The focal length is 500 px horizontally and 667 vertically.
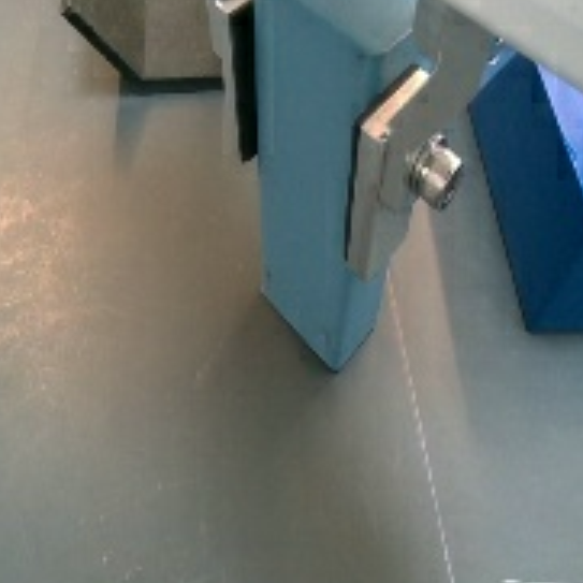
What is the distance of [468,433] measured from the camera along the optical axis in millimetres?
177

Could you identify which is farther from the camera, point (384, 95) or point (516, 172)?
point (516, 172)

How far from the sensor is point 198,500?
0.162 meters

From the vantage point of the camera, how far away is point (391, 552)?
0.159 metres

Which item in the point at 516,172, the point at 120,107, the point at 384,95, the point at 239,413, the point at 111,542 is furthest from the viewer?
the point at 120,107

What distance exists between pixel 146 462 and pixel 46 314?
0.061 meters

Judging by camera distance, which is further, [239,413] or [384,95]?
[239,413]

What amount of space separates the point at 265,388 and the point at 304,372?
0.59 inches

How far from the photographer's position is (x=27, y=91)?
0.786 ft

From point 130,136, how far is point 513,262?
173 mm

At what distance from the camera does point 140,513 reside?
160 millimetres

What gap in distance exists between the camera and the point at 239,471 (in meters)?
0.167

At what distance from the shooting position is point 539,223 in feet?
0.611

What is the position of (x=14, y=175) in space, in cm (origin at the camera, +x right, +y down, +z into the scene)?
(-12.1, -3.8, 21.7)

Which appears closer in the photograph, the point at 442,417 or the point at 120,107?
the point at 442,417

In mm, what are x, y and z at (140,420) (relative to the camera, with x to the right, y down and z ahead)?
(-52, 33, 173)

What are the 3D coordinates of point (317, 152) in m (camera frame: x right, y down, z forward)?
(0.007, -0.028, 0.136)

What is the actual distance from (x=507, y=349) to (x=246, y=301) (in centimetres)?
10.1

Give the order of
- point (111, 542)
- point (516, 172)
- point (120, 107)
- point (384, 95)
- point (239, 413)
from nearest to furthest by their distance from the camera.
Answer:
point (384, 95) < point (111, 542) < point (239, 413) < point (516, 172) < point (120, 107)

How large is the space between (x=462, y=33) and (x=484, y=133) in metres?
0.149

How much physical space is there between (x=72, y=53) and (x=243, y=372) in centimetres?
16.3

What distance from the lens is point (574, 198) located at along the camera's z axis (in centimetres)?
16.5

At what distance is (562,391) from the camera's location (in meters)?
0.186
